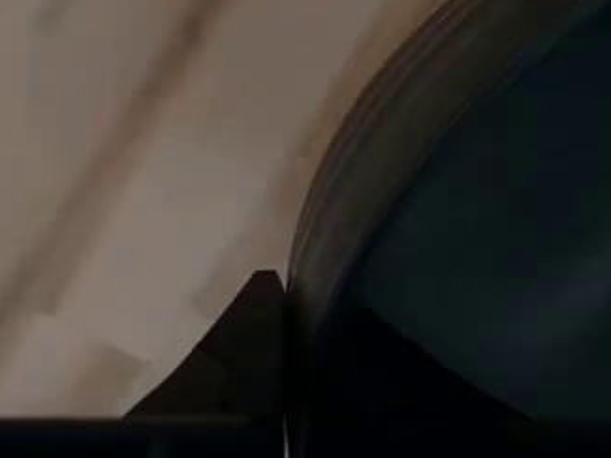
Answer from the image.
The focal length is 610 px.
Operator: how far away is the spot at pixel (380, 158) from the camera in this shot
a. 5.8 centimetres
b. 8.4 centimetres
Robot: b. 8.4 centimetres
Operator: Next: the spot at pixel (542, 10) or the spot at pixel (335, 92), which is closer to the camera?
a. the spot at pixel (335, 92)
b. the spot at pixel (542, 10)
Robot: b. the spot at pixel (542, 10)
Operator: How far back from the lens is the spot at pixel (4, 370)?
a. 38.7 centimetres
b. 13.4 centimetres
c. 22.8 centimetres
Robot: c. 22.8 centimetres
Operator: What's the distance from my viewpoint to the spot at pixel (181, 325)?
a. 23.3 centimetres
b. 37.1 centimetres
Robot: a. 23.3 centimetres
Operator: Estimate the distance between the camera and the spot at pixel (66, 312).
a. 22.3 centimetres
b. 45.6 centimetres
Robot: a. 22.3 centimetres
